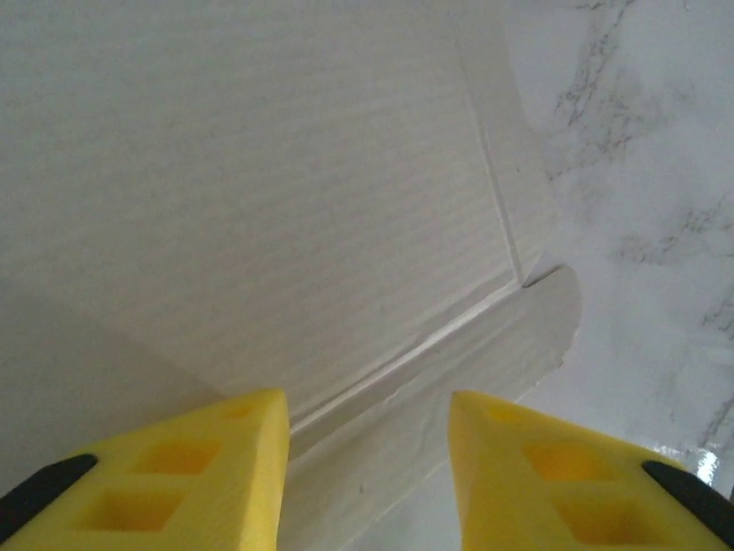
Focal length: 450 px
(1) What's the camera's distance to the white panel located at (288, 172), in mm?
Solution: Roughly 100 mm
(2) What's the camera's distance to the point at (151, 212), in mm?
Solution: Roughly 85 mm
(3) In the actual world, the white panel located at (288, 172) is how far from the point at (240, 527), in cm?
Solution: Roughly 6.9 cm
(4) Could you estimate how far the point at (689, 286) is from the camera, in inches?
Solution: Roughly 8.0 in
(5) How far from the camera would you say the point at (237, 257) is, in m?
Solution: Roughly 0.094 m
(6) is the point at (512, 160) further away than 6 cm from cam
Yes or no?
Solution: Yes
